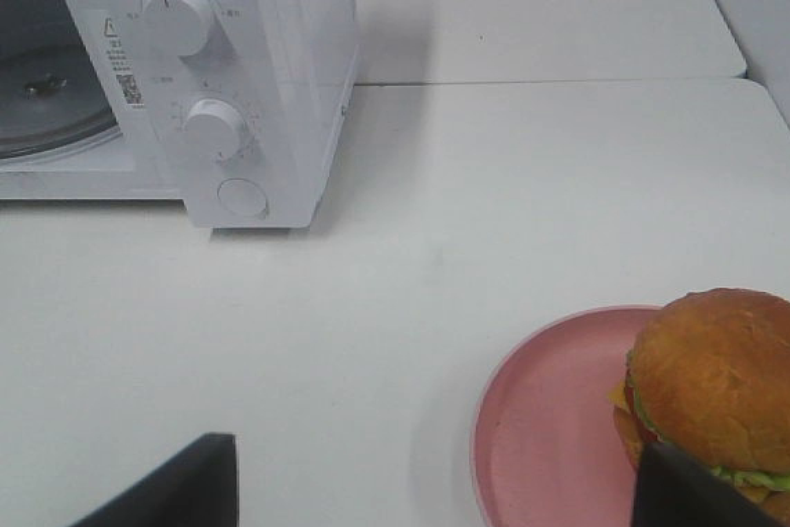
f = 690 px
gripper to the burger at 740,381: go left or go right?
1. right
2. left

1. right

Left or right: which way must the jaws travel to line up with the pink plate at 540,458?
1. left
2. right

2. right

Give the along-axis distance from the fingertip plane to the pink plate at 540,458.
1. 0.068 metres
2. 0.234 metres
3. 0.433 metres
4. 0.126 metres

2. 0.234 metres

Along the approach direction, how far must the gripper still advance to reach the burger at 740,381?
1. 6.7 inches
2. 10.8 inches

1. 6.7 inches

